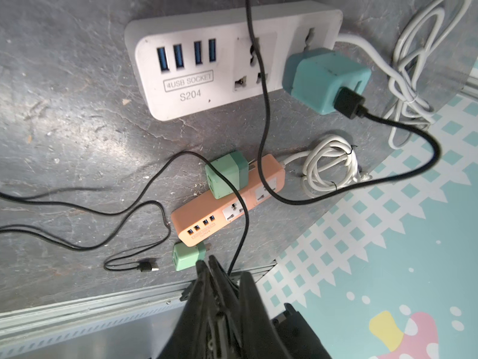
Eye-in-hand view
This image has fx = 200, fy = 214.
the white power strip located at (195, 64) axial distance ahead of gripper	78 mm
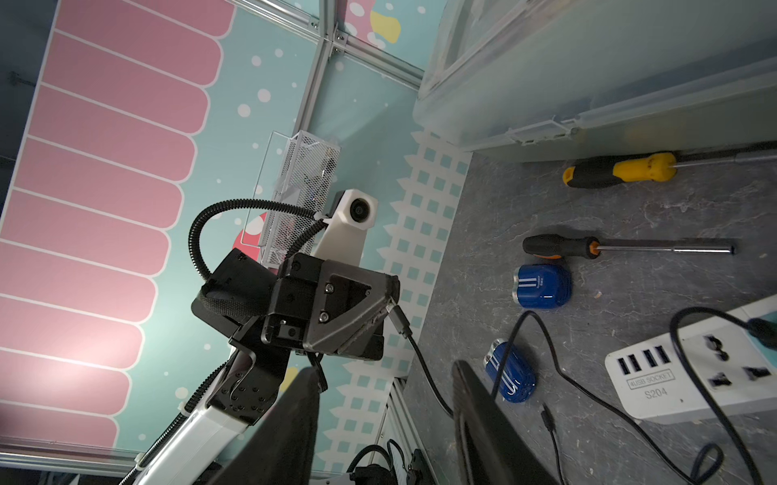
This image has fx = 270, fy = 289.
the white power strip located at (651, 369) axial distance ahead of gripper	91 mm
